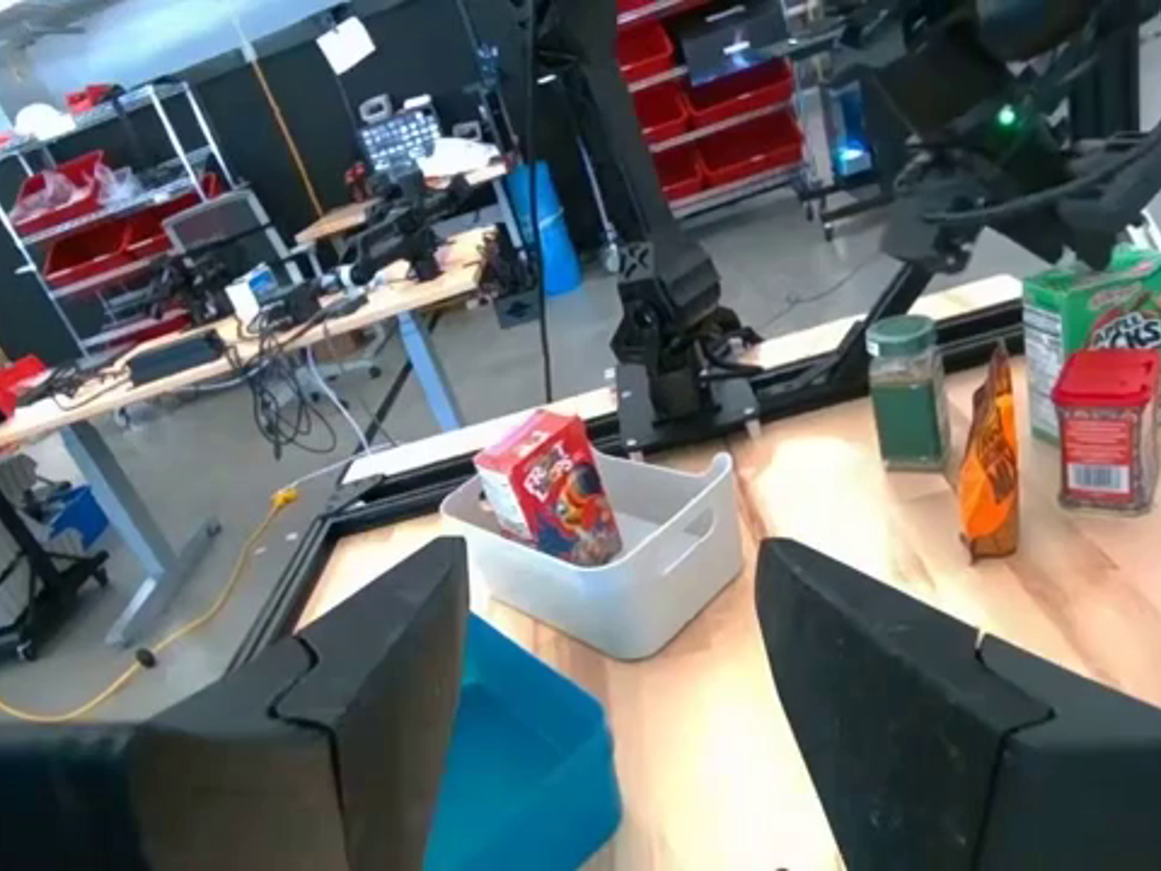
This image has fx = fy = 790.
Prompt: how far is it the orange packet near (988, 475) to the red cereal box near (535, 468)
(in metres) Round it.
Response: roughly 0.27 m

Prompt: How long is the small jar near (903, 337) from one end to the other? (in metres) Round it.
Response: roughly 0.11 m

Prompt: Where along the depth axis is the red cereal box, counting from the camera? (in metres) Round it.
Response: roughly 0.53 m

